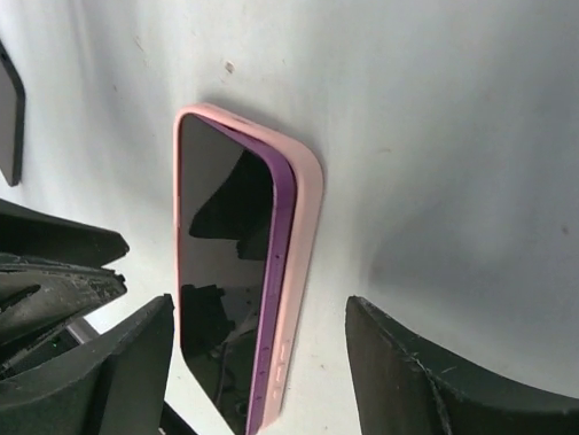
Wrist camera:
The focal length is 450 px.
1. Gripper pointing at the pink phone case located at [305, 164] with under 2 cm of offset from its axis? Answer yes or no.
no
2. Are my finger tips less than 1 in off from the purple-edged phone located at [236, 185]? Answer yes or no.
no
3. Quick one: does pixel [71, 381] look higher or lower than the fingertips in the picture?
lower
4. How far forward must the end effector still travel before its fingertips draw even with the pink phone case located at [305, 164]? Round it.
4 cm
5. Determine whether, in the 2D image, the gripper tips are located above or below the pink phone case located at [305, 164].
below
